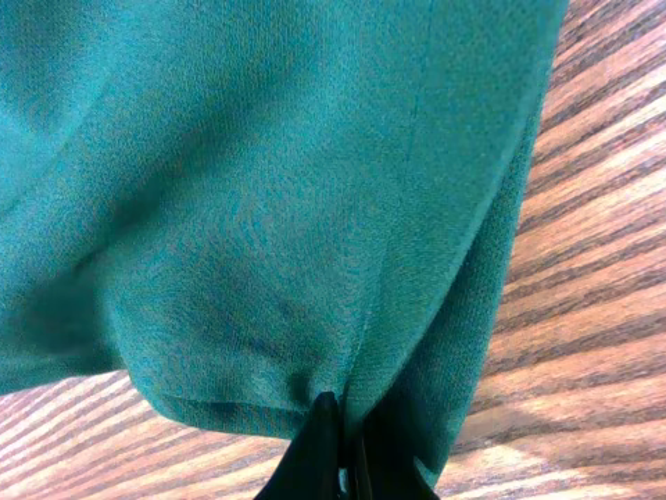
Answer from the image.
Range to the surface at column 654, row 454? 83mm
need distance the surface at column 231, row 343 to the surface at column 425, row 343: 49mm
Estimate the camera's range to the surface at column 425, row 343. 91mm
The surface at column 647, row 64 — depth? 61mm
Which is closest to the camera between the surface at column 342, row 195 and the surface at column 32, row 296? the surface at column 342, row 195
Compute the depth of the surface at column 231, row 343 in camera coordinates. 112mm
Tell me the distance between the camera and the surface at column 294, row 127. 86mm
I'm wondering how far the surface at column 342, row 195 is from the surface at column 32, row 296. 101mm
